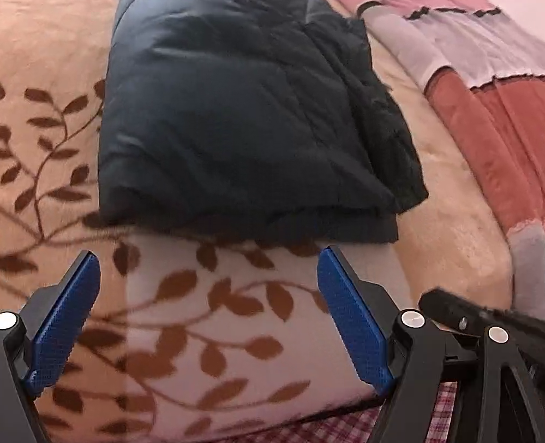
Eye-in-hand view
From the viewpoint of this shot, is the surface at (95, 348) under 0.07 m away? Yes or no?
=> no
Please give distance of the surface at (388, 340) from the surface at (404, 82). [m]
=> Looks like 0.703 m.
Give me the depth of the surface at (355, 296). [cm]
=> About 9.5 cm.
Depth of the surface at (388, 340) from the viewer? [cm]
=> Roughly 8.0 cm from the viewpoint.
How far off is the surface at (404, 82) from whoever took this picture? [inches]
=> It's about 25.4 in away.
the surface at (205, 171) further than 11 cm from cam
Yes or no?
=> yes
